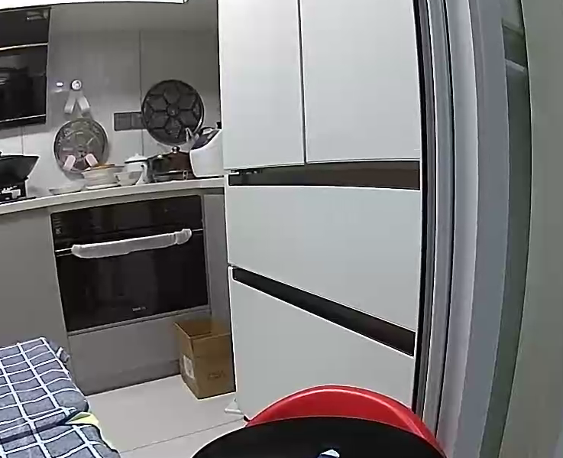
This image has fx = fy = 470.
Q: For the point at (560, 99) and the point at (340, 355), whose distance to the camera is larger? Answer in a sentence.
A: The point at (340, 355) is the more distant one.
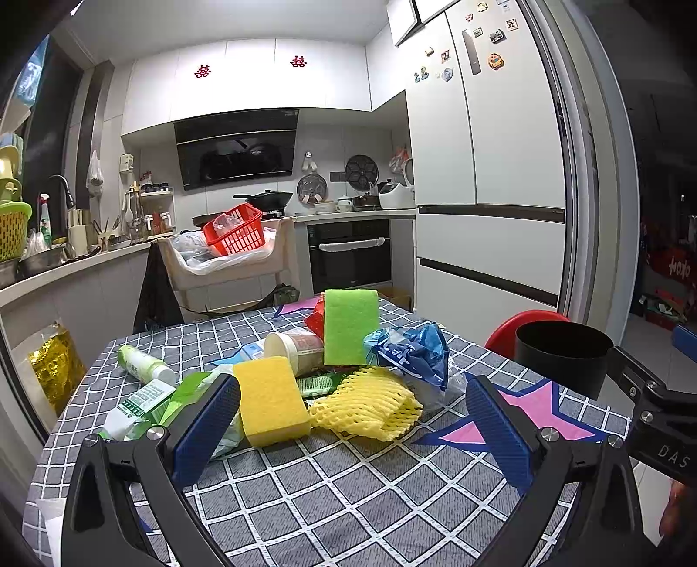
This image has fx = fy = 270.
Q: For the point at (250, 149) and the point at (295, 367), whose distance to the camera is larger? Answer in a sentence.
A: The point at (250, 149) is the more distant one.
